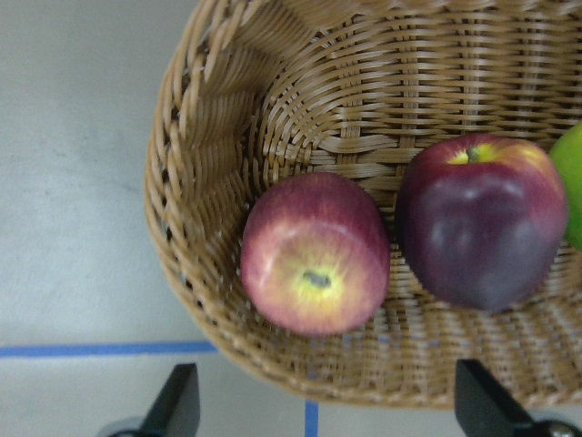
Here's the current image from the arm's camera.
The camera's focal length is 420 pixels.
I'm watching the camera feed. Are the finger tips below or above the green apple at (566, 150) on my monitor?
Below
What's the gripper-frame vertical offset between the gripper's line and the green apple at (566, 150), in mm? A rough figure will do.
86 mm up
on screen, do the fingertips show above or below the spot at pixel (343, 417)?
Above
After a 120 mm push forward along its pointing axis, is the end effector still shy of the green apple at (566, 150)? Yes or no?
No
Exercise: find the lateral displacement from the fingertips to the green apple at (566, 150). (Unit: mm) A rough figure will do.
131 mm right
